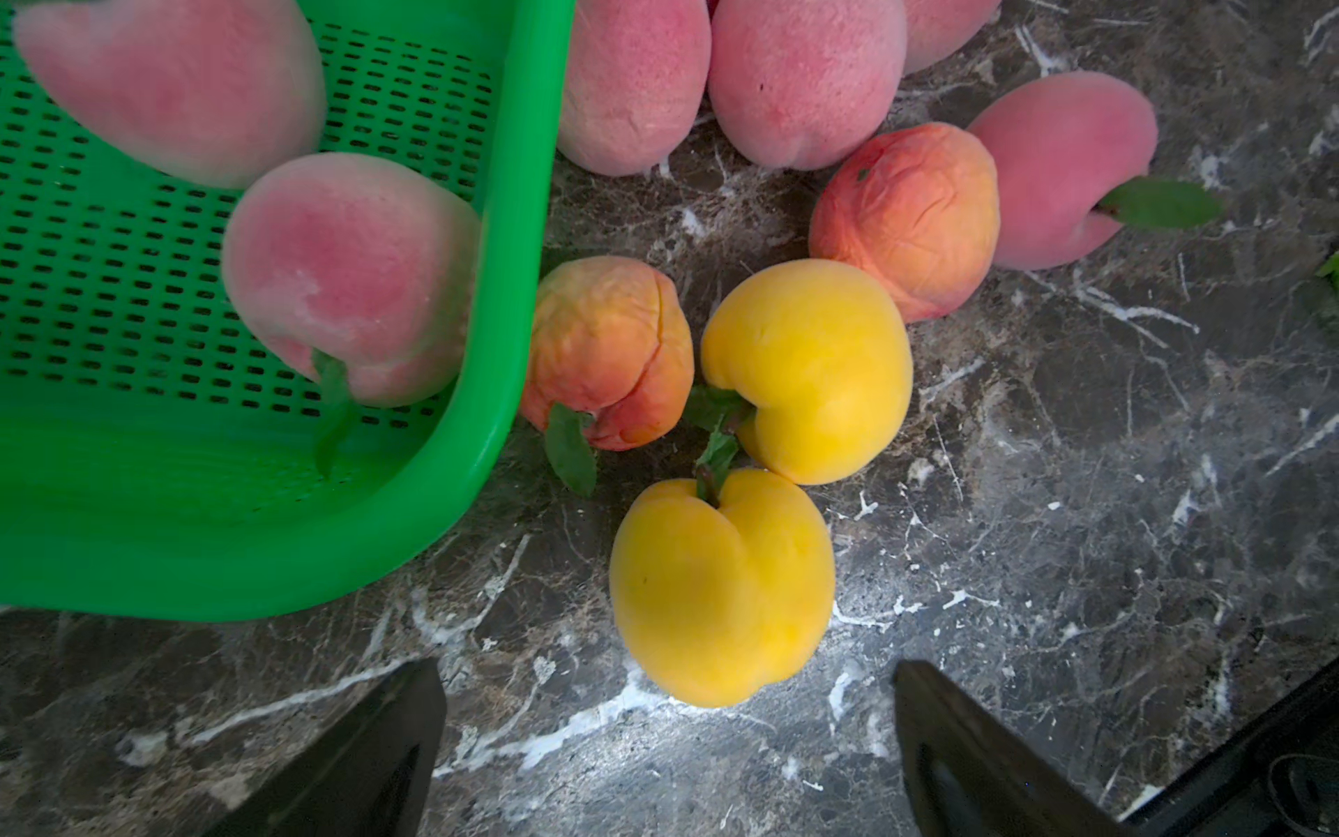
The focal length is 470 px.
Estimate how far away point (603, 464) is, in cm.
21.6
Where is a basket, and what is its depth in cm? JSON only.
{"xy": [217, 566], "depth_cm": 10.6}
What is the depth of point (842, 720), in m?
0.219
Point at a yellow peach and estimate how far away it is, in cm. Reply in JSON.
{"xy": [720, 586], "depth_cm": 14.4}
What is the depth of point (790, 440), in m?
0.168
